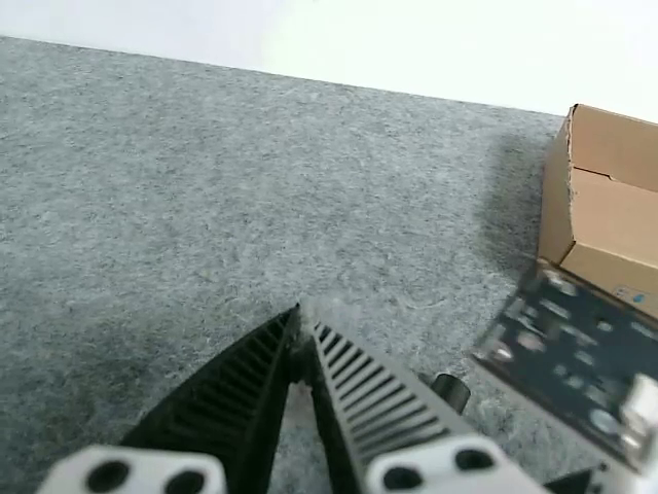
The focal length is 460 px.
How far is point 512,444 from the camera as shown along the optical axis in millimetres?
218

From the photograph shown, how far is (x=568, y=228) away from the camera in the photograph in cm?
25.5

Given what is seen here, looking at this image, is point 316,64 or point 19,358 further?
point 316,64

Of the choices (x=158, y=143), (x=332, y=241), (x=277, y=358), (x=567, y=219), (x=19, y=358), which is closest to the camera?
(x=277, y=358)

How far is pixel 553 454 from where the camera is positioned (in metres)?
0.217

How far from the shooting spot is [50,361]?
0.741ft

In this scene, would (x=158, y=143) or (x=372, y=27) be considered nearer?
(x=158, y=143)

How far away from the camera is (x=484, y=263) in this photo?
11.51 inches

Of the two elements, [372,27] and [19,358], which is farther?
[372,27]

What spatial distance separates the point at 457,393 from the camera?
217 millimetres

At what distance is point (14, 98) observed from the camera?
14.60 inches

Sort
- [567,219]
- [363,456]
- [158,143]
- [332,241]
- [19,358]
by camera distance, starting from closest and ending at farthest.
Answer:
[363,456] → [19,358] → [567,219] → [332,241] → [158,143]

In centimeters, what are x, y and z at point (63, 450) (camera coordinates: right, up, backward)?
(-11.4, -8.8, -20.0)

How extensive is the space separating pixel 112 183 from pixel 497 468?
0.305 meters

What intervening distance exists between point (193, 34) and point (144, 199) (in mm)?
190

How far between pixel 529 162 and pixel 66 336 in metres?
0.340

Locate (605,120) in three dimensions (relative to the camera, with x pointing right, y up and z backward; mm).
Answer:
(195, 88, -329)

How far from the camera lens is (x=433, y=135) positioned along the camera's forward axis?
0.383 metres

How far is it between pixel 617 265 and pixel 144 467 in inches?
9.69

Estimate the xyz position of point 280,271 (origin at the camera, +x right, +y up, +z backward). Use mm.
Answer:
(-29, -15, -274)

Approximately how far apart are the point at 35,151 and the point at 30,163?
0.043ft

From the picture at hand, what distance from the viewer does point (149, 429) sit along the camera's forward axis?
8.3cm

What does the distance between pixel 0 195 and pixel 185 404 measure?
282 millimetres
